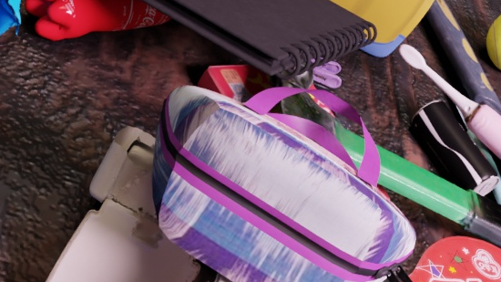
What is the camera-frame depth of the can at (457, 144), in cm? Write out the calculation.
Opposite edges: (421, 107), (487, 195)
Real size across the line of sight ≈ 8.7 cm
Size in pixels = √((487 - 421)² + (195 - 107)²) = 110 px
Focal length ≈ 840 px
Depth = focal length × real size / size in pixels = 840 × 8.7 / 110 = 66.4 cm
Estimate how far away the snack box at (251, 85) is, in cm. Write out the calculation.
Opposite edges: (205, 69), (379, 172)
Real size across the line of sight ≈ 14.1 cm
Size in pixels = √((379 - 205)² + (172 - 69)²) = 202 px
Depth = focal length × real size / size in pixels = 840 × 14.1 / 202 = 58.6 cm
